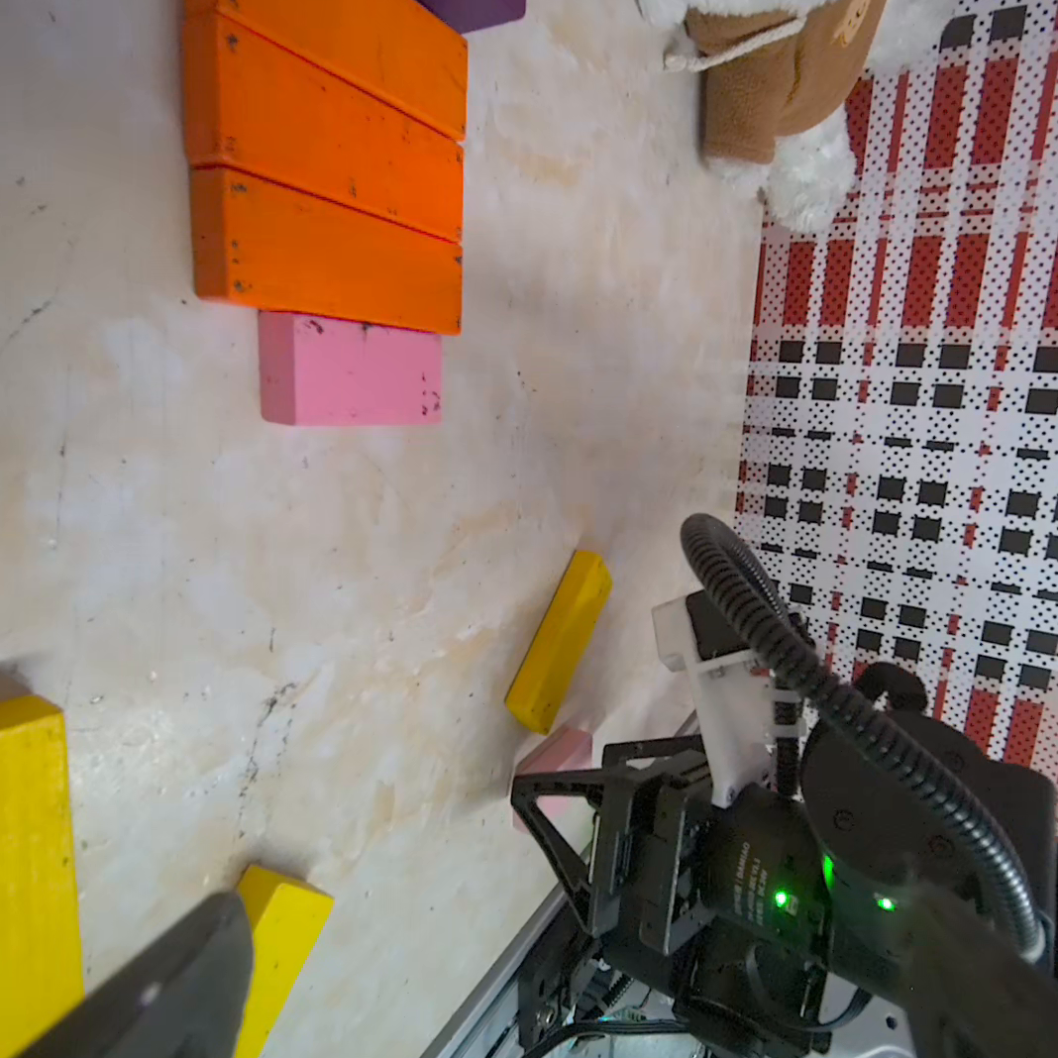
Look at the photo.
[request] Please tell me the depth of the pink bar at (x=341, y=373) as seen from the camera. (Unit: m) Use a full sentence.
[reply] Seen from the camera, the pink bar at (x=341, y=373) lies at a depth of 0.199m.
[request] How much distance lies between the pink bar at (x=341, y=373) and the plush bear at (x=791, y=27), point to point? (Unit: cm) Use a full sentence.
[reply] Going straight from the pink bar at (x=341, y=373) to the plush bear at (x=791, y=27) covers 33.3cm.
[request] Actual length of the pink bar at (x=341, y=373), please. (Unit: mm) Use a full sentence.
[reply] Physically, the pink bar at (x=341, y=373) is about 60mm in length.
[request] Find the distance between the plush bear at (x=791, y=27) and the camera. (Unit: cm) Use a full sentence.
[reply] From the lens, the plush bear at (x=791, y=27) is about 36.5cm away.
